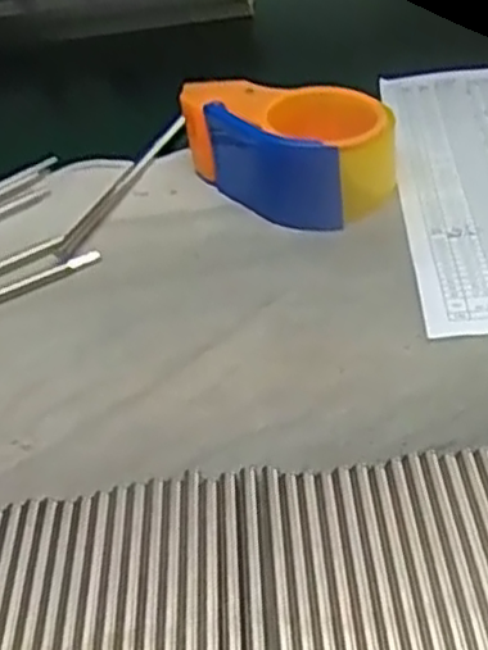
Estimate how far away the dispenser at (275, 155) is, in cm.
55.0
